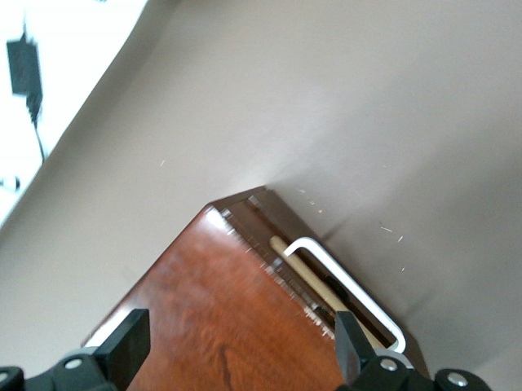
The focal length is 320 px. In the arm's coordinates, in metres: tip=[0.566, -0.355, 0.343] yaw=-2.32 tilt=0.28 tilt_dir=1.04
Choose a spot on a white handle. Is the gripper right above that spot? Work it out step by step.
White handle: pixel (307, 243)
Going straight down, the gripper lands at: (316, 206)
Error right in the picture: about 0.006 m (measured in the arm's xy plane; from this camera angle, the point appears left of the landing spot)
Error up in the picture: about -0.015 m
Picture right, in the arm's axes = (cos(yaw), sin(yaw)) = (cos(-2.32), sin(-2.32)) = (-0.681, -0.732)
Picture up, in the arm's axes = (-sin(yaw), cos(yaw)) = (0.732, -0.681)
Move = error right * picture right + error up * picture up = 0.006 * (-0.681, -0.732) + (-0.015) * (0.732, -0.681) = (-0.015, 0.006) m
New position = tip + move = (0.566, -0.355) + (-0.015, 0.006) = (0.551, -0.349) m
Length of the move = sqrt((-0.015)^2 + 0.006^2) = 0.016 m
Lined up (within 0.02 m)? 0.016 < 0.02, so yes
